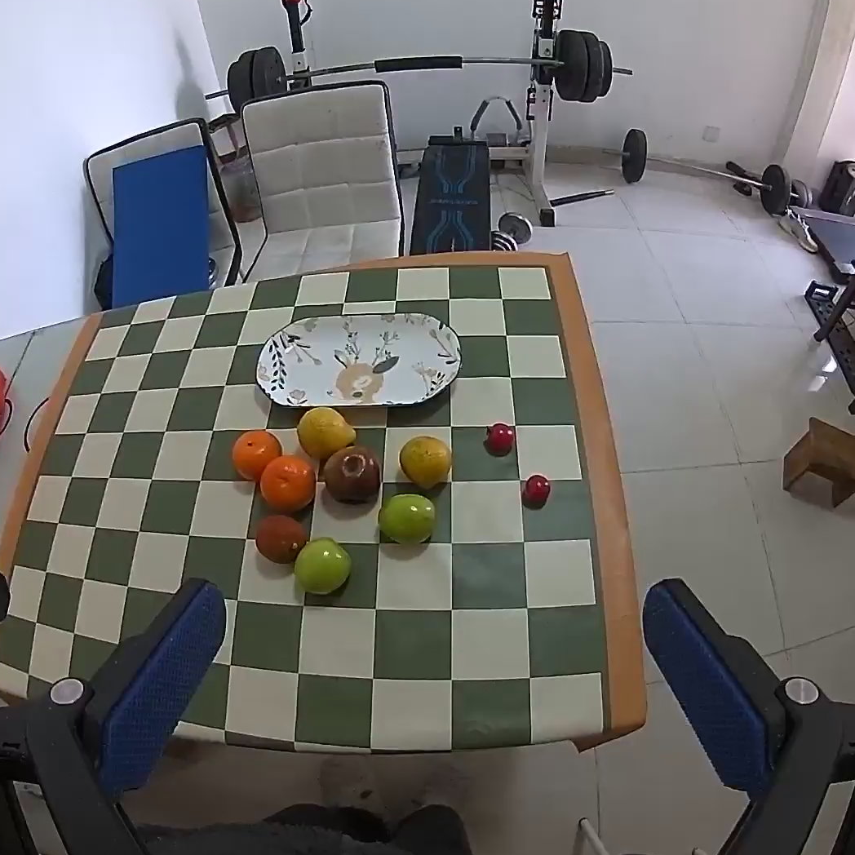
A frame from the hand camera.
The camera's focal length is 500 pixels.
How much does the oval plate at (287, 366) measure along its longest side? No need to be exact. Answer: Looks like 0.28 metres.
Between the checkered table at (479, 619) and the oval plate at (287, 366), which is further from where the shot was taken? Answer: The oval plate is deeper.
